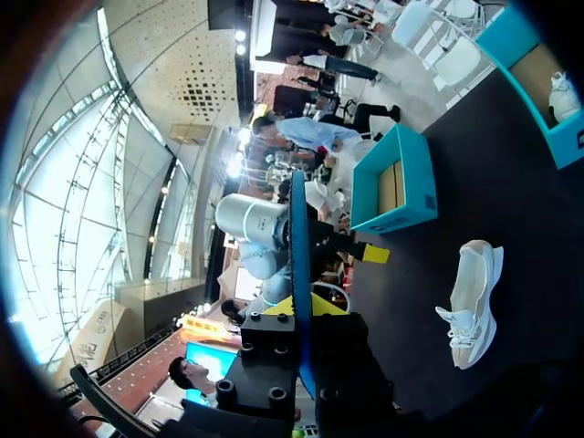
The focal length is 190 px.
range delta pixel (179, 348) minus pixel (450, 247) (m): 2.48
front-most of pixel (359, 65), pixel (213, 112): pixel (359, 65)
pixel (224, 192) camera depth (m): 6.88
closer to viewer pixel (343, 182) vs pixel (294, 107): pixel (343, 182)
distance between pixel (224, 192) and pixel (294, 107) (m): 4.11
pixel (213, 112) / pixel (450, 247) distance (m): 7.28
